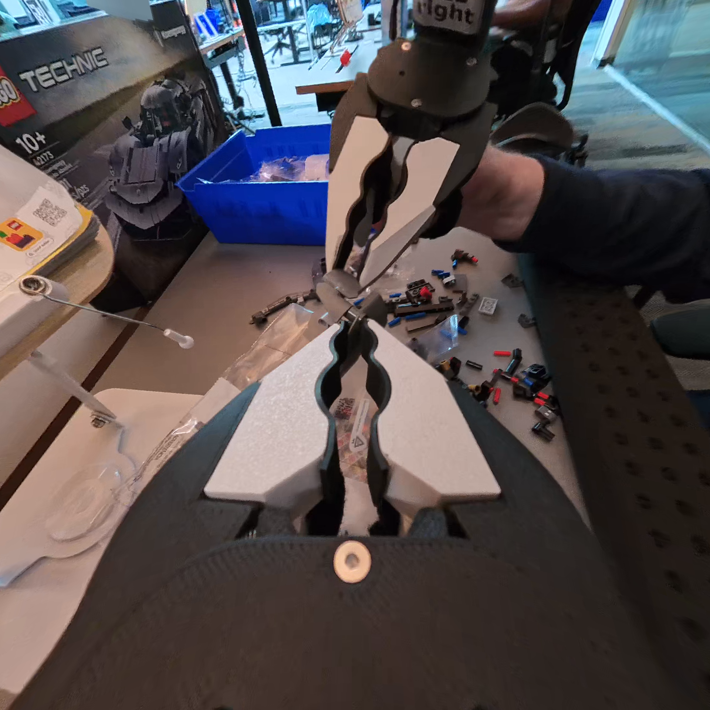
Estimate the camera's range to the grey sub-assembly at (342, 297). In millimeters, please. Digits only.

155

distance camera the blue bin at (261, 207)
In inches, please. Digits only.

16.9

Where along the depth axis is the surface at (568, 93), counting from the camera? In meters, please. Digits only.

1.554

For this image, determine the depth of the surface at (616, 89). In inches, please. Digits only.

101.0

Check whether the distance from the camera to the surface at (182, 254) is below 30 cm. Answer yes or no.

no

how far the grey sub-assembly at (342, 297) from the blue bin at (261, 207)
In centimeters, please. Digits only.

35.4

